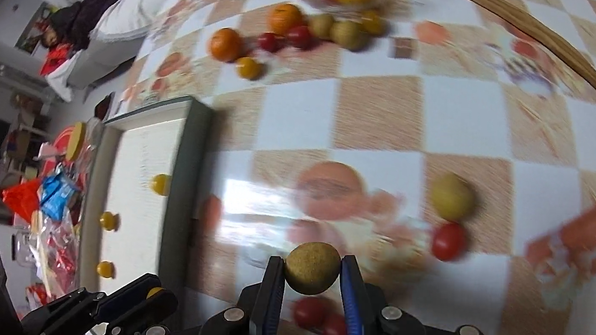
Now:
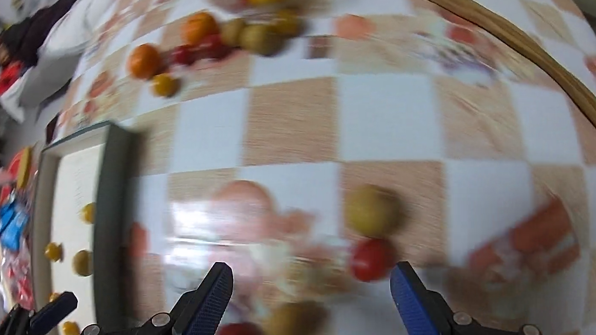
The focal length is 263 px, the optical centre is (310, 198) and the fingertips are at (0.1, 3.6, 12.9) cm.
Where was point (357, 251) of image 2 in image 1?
[438, 233]
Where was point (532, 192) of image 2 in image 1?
[581, 196]
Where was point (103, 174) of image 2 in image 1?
[181, 146]
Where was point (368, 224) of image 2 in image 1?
[450, 208]
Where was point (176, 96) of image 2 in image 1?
[260, 79]
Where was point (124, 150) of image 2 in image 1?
[203, 126]
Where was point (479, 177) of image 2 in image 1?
[539, 178]
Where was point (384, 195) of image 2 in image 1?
[465, 184]
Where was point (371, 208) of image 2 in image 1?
[454, 194]
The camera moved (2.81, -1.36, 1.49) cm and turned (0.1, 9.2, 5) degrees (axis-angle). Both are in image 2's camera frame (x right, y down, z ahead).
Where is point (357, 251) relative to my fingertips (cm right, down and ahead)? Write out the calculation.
Match in image 1: (438, 233)
Lens distortion: too large to triangulate
Depth by eye ≈ 13.2 cm
Right of the camera = (x - centre x) · depth / focal length = (357 - 310) · 13.2 / 263 = 2.4 cm
Down from the camera = (y - centre y) · depth / focal length = (251 - 198) · 13.2 / 263 = 2.7 cm
Offset = (right, down, depth) - fingertips = (2.4, 2.7, 13.2) - (0.1, 3.6, 12.9) = (2.3, -0.9, 0.3) cm
Would the fingertips close on that exact spot? maybe
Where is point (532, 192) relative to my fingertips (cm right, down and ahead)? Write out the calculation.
Match in image 1: (581, 196)
Lens distortion: too large to triangulate
Depth by eye ≈ 12.7 cm
Right of the camera ≈ 14.6 cm
Down from the camera ≈ -0.4 cm
Offset = (right, down, depth) - fingertips = (14.6, -0.4, 12.7) - (0.1, 3.6, 12.9) = (14.5, -4.0, -0.2) cm
Would the fingertips close on that exact spot? no
